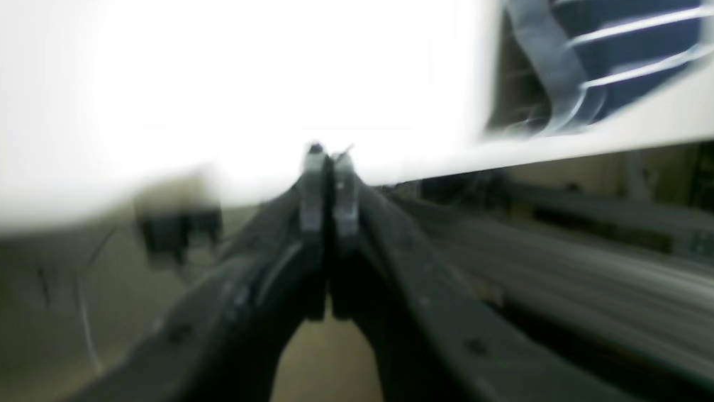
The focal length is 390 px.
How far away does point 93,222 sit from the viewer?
0.496 ft

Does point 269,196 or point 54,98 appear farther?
point 269,196

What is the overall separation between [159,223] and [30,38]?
0.083m

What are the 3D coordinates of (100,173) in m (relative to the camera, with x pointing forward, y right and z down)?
(0.149, -0.104, -0.011)

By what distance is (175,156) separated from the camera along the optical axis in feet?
0.533

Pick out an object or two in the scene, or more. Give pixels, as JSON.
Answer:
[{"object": "t-shirt", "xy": [637, 33]}]

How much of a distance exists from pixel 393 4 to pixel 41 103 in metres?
0.177

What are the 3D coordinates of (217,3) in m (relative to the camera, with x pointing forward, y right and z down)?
(0.167, -0.062, -0.087)

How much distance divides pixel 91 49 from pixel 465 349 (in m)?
0.166

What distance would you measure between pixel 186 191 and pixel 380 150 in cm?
11.1

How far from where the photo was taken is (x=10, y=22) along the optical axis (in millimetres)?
128

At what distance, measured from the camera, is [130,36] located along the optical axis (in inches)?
5.84

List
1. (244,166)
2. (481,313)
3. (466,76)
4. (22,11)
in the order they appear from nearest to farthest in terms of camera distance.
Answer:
(481,313)
(22,11)
(244,166)
(466,76)

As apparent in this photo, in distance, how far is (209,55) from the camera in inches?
6.56

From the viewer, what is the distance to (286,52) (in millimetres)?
189

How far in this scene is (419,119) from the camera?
240 millimetres

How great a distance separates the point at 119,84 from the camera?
0.148 metres

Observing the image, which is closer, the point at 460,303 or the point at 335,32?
the point at 460,303
